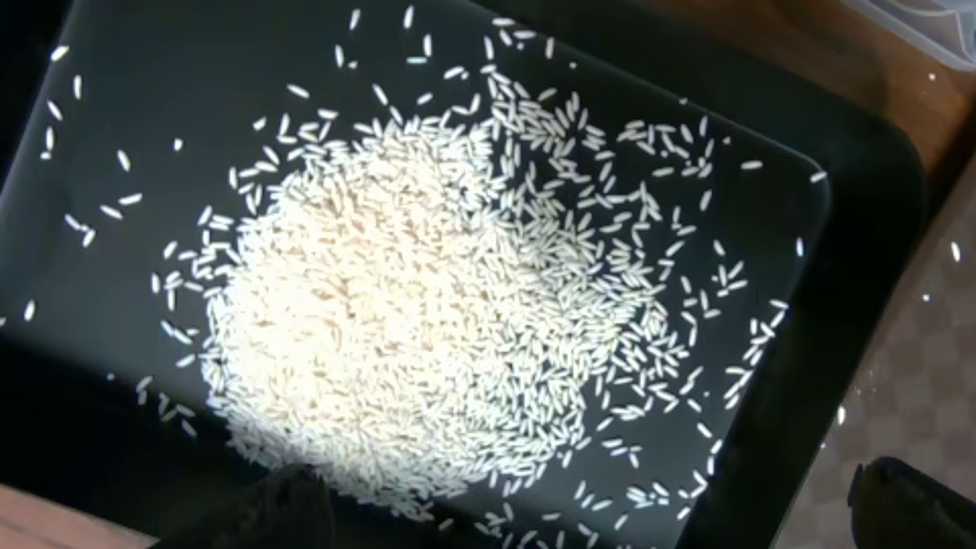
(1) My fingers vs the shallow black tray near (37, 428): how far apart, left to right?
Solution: Left: 16.8 centimetres.
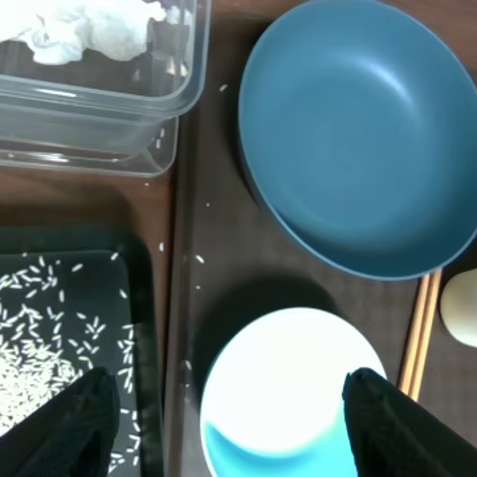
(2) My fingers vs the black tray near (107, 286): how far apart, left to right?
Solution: Left: 7.6 centimetres.
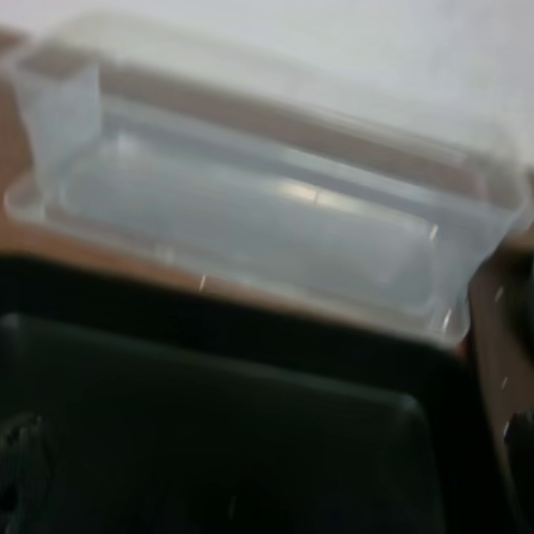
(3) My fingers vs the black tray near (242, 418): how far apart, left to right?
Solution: Left: 1.8 centimetres.
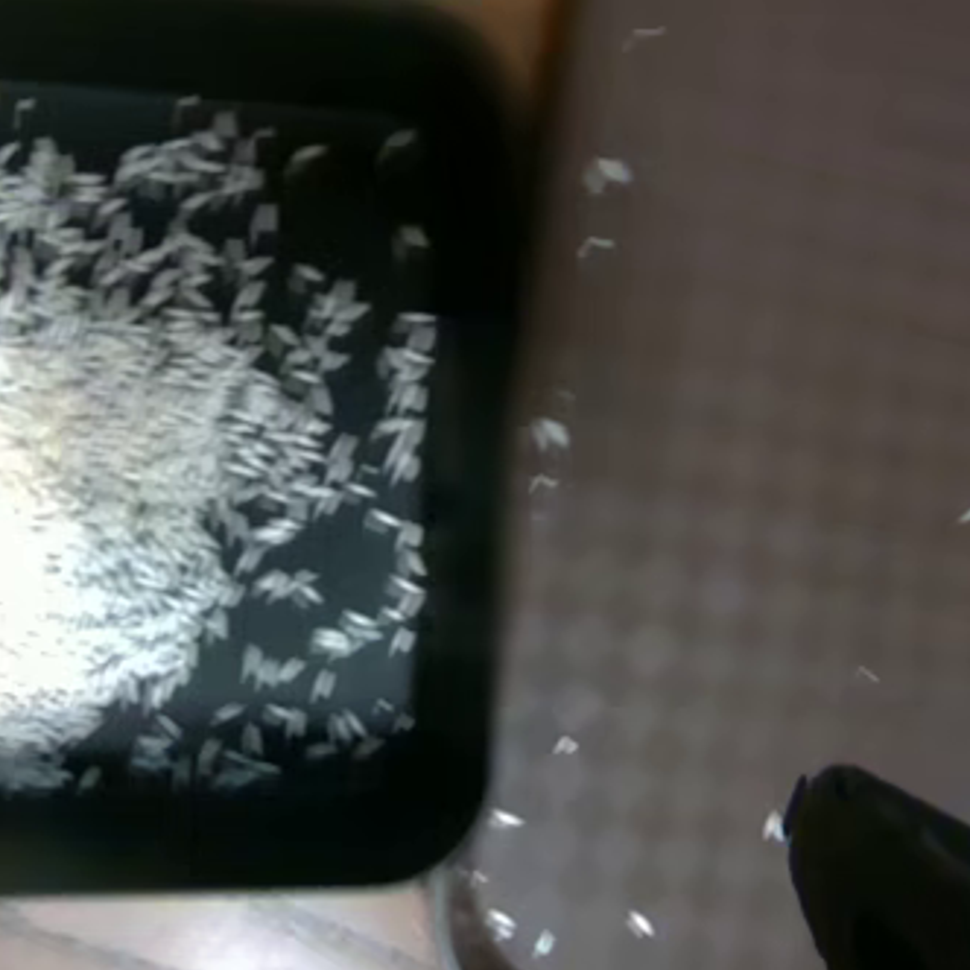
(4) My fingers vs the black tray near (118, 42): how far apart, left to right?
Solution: Left: 5.1 centimetres.
